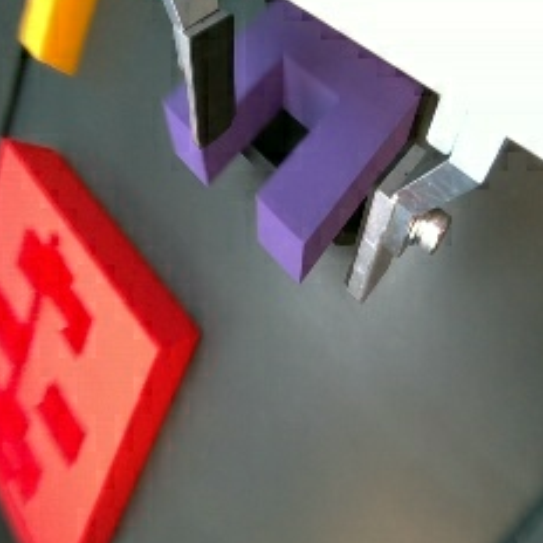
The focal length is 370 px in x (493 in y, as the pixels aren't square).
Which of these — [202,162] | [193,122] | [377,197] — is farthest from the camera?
[202,162]

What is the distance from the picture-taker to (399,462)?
0.792ft

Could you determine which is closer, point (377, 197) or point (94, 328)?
point (377, 197)

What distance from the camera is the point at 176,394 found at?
320 mm

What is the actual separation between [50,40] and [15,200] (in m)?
0.116

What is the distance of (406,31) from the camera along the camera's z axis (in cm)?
7.2

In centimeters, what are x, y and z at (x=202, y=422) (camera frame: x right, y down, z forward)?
(-5.9, 9.6, 30.8)

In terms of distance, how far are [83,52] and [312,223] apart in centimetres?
31.6

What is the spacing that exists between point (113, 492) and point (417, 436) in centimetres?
25.1

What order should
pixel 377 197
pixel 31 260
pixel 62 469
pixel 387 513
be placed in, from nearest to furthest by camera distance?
pixel 377 197
pixel 387 513
pixel 62 469
pixel 31 260

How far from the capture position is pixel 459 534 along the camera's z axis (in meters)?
0.228

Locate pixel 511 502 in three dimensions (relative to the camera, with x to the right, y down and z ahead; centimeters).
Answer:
(13.8, 10.0, 21.5)

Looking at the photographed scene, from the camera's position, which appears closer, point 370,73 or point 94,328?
point 370,73

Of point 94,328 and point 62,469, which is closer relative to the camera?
point 94,328

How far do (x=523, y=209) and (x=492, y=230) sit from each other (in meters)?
0.017

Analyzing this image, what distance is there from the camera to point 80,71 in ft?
1.174

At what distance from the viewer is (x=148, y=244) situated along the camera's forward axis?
32.7 centimetres

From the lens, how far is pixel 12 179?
325 millimetres

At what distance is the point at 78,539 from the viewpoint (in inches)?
12.00

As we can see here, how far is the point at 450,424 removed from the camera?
0.228 metres

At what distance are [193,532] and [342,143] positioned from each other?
277 mm

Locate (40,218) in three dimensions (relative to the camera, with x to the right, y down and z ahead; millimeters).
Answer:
(-201, -34, 310)
